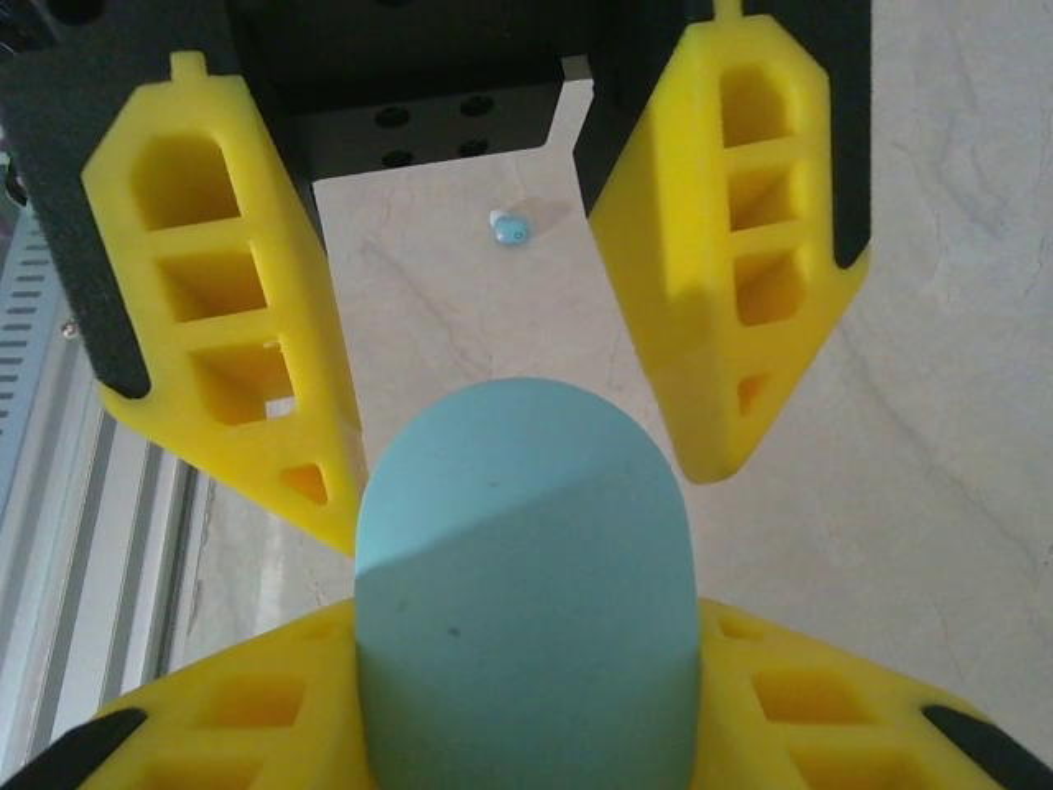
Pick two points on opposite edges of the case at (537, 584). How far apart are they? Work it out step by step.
True span ≈ 3.9 cm
Edge pixels: (356, 584), (695, 584)
Apparent span = 695 - 356 = 339 px
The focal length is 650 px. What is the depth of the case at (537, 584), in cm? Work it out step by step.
Distance from the camera = focal length × true span / apparent span = 650 × 3.9 / 339 = 7.5 cm
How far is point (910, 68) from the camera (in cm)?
44.5
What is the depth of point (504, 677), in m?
0.071
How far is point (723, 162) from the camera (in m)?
0.083
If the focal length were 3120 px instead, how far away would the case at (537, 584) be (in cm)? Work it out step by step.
Distance from the camera = focal length × true span / apparent span = 3120 × 3.9 / 339 = 35.9 cm
